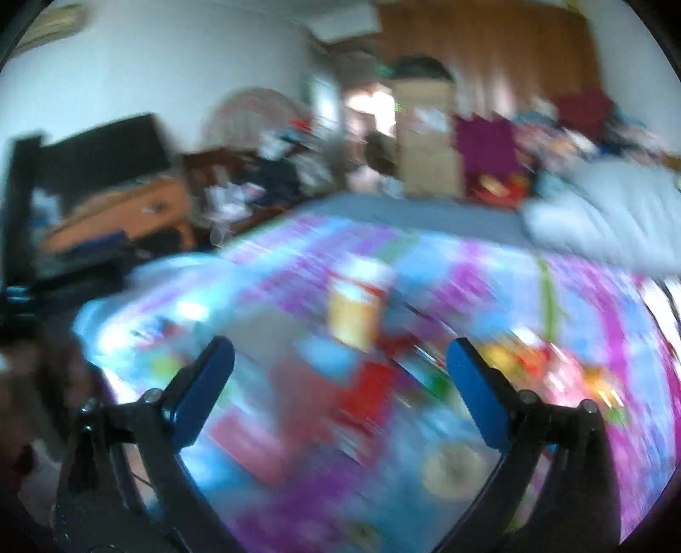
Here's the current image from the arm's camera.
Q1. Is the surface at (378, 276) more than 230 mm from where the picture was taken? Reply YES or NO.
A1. YES

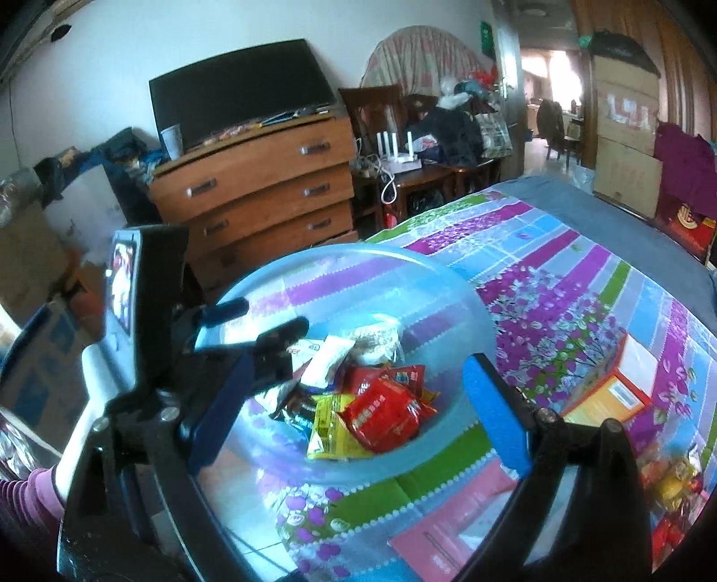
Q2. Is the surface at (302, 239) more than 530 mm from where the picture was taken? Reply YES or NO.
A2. YES

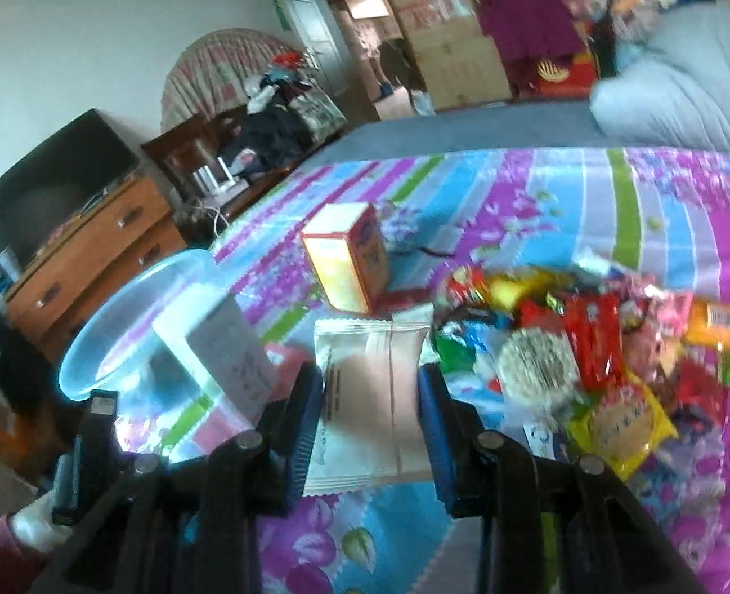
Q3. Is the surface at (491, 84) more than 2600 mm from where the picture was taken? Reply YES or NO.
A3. NO

